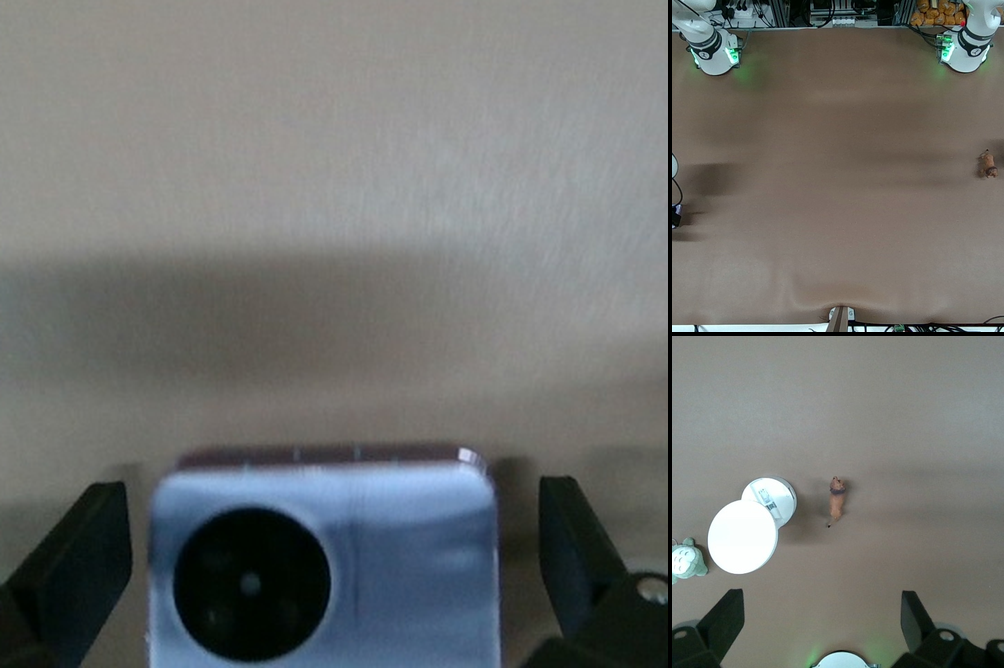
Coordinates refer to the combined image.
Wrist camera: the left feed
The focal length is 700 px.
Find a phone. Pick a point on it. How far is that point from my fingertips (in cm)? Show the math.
Where the fingertips would meet: pixel (334, 492), depth ≈ 16.4 cm
Phone: pixel (322, 560), depth ≈ 14.4 cm
Ahead = object depth − fingertip depth = 14.4 − 16.4 = -2.0 cm
Right of the fingertips ≈ -0.1 cm
Down from the fingertips ≈ 0.7 cm
Total distance = √(ahead² + right² + down²) = √((-2.0)² + (-0.1)² + 0.7²) = 2.1 cm
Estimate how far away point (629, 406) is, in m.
0.164
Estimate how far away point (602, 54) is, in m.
0.168
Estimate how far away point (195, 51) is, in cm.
16.5
